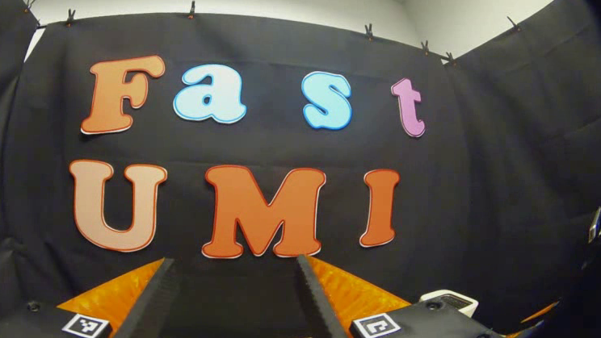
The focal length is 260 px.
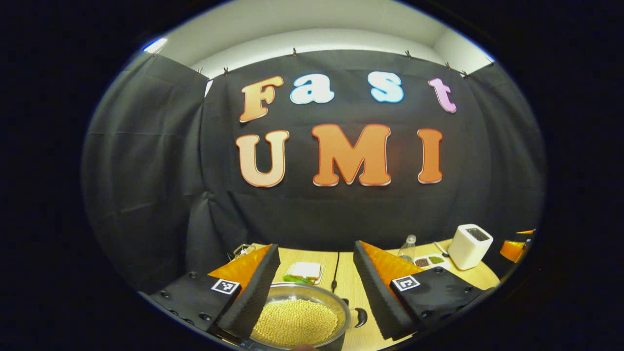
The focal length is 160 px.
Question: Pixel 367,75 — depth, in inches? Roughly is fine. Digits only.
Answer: 23

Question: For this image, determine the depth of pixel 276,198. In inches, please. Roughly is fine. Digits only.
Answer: 32

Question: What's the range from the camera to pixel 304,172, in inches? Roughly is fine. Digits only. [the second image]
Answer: 30

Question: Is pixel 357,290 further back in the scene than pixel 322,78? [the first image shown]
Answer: No

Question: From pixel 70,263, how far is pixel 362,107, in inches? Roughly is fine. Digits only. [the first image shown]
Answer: 45

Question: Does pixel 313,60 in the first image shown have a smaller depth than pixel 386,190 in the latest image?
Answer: No

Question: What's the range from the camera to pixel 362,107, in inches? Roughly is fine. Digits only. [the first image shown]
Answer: 34

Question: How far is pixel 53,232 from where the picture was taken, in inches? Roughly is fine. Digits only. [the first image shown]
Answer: 20

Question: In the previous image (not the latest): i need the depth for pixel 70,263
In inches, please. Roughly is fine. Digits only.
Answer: 20

